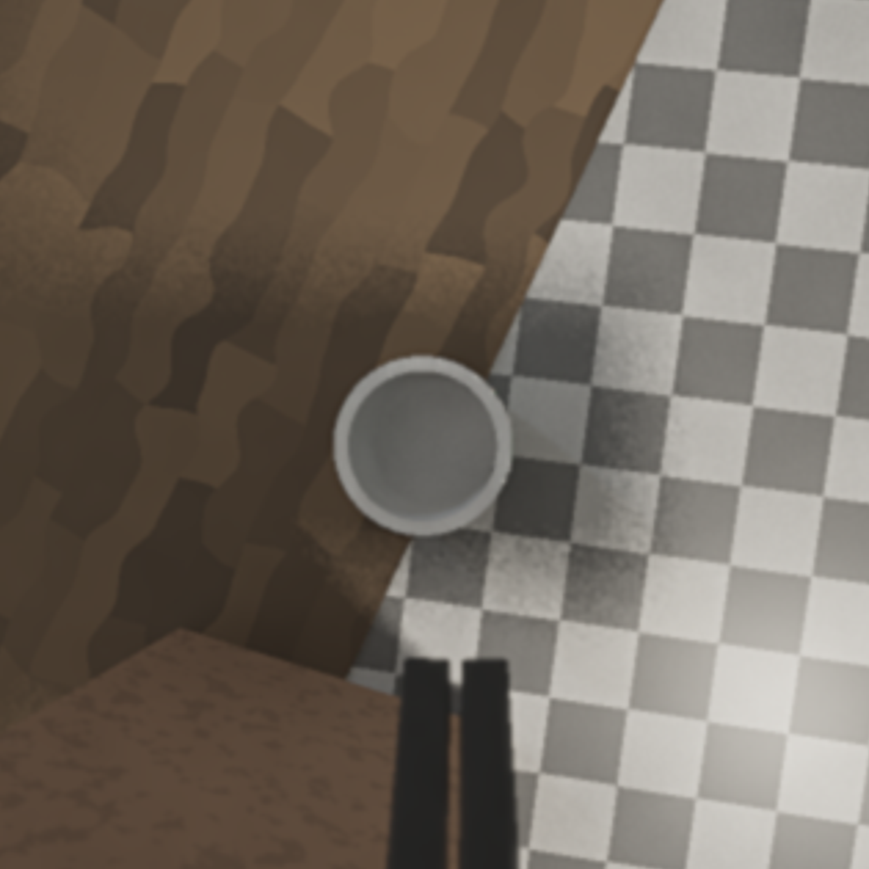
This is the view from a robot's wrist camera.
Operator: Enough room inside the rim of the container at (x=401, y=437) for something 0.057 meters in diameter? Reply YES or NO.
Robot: NO
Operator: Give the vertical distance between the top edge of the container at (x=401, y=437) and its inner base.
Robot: 0.021 meters
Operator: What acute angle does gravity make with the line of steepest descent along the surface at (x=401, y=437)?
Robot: 90 deg
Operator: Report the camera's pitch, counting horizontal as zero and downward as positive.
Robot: 83 deg
